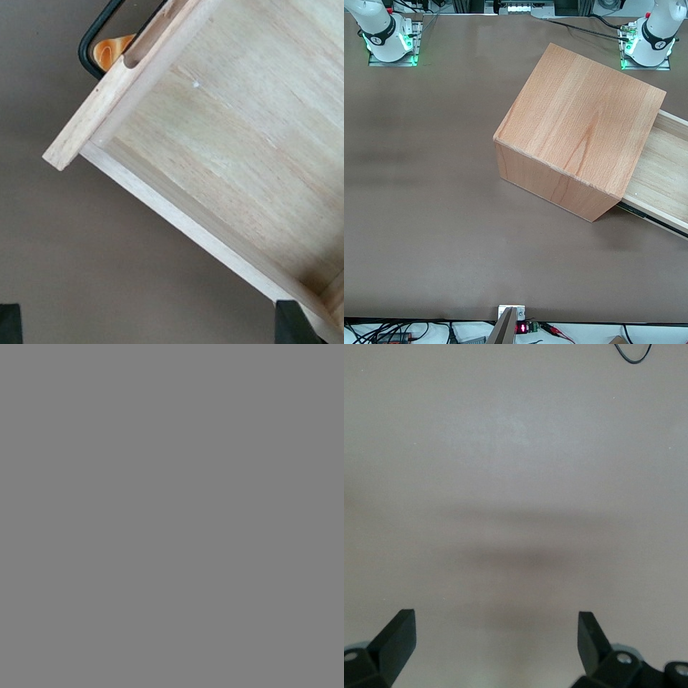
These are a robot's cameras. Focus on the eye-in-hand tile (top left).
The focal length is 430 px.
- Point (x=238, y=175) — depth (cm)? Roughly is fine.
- roughly 41 cm
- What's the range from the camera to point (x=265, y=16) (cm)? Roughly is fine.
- roughly 37 cm
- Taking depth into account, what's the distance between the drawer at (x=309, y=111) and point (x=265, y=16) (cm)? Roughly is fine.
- roughly 9 cm
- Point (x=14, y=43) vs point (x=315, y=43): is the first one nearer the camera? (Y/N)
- N
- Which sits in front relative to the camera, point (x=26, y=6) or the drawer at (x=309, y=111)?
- the drawer at (x=309, y=111)
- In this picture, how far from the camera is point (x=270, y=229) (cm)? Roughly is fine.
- roughly 42 cm
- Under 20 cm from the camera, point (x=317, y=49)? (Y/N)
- N
